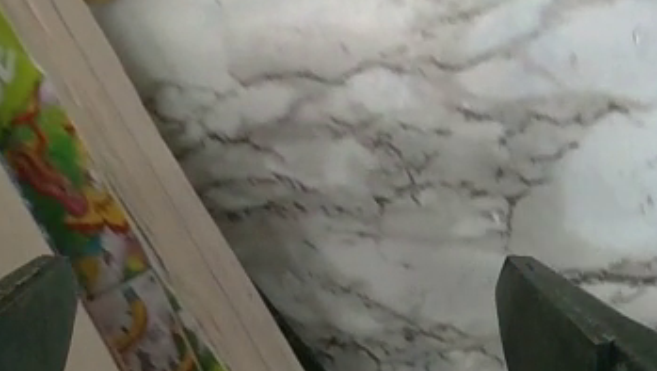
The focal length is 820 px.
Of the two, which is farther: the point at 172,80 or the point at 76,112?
the point at 172,80

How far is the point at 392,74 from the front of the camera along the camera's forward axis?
259 mm

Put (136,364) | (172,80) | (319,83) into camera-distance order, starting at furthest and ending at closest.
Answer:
(172,80) > (319,83) > (136,364)

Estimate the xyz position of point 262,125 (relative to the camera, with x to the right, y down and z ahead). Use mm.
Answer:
(-23, -21, 278)

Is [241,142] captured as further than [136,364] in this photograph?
Yes

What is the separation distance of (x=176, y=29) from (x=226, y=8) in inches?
0.85

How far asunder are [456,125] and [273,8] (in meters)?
0.073

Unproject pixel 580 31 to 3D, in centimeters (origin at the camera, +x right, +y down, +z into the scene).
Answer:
(7.3, -4.5, 23.6)

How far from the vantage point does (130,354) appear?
0.771 ft

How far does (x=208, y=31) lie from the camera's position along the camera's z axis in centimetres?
28.2

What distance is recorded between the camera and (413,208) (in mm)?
260

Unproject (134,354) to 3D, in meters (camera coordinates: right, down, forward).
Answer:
(-0.056, 0.049, 0.234)

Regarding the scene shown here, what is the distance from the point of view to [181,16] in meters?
0.286

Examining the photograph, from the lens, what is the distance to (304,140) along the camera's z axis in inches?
10.72

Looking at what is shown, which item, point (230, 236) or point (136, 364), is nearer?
point (136, 364)

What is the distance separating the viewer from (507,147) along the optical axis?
0.247 meters

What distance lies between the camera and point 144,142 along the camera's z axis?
0.820ft

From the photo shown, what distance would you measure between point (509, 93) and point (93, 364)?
140 mm

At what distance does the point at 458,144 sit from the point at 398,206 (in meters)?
0.028

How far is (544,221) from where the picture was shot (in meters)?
0.245

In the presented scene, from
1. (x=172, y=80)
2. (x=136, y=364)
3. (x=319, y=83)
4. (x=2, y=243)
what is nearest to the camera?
(x=2, y=243)

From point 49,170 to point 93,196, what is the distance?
19mm

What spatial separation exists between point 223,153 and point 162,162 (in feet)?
0.120
